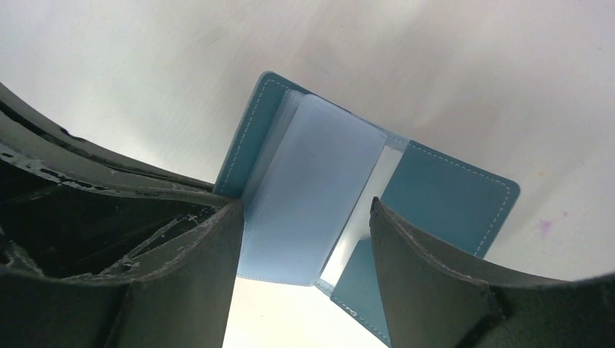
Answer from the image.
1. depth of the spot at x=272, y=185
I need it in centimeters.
Somewhere near 14.2 cm.
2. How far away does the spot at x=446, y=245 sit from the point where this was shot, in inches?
The camera is 3.7 in from the spot at x=446, y=245.
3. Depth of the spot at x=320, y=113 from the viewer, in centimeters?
It's roughly 13.9 cm from the lens.
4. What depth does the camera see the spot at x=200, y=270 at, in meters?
Looks like 0.088 m.
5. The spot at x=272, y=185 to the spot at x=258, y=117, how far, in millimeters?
Just about 31 mm.
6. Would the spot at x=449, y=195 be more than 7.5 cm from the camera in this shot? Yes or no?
Yes
